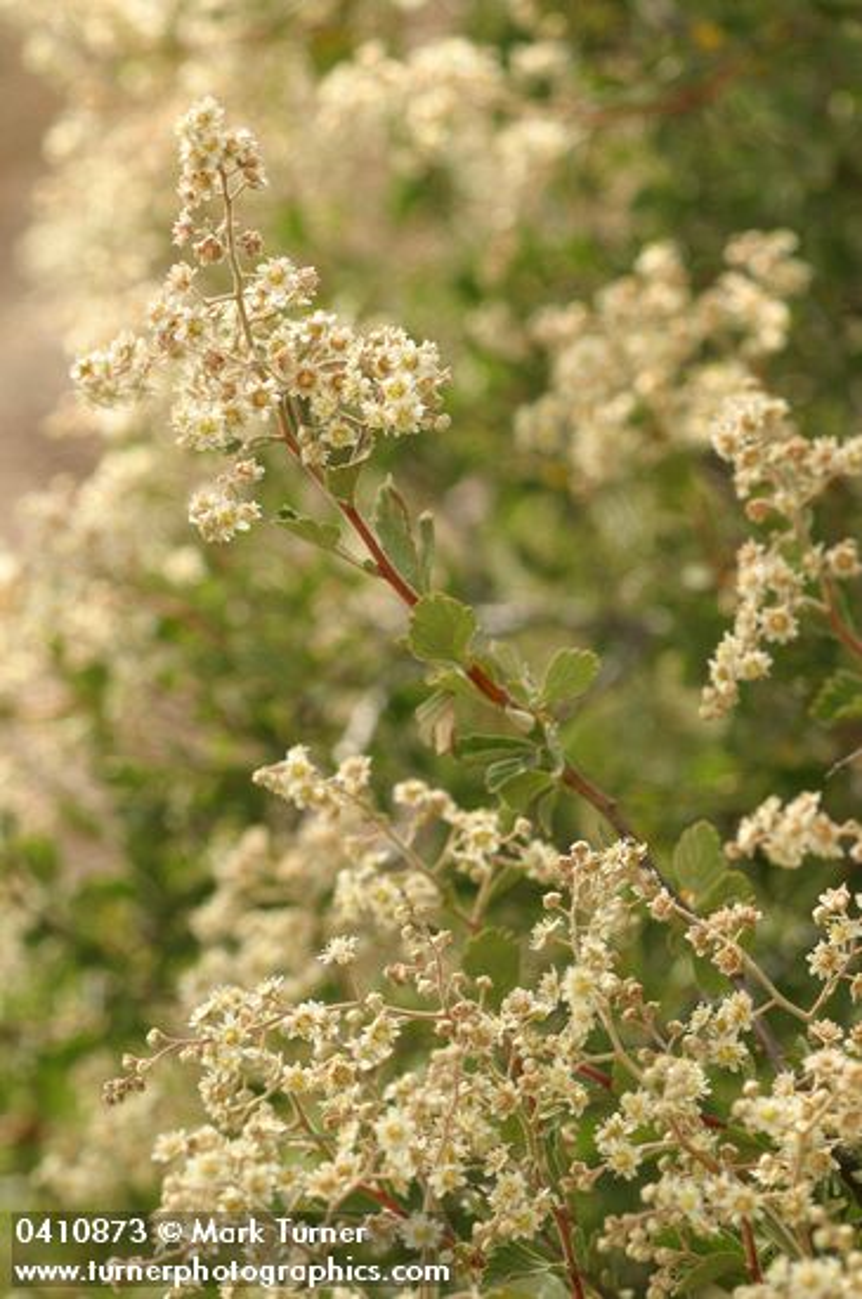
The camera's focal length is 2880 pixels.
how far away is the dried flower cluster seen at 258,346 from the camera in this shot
38.6 centimeters

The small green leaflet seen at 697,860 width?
0.8 centimeters

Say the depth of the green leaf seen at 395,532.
40.8 centimeters

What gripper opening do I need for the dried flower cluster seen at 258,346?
5.0 centimeters

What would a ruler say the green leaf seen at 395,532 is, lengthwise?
1.5 centimeters

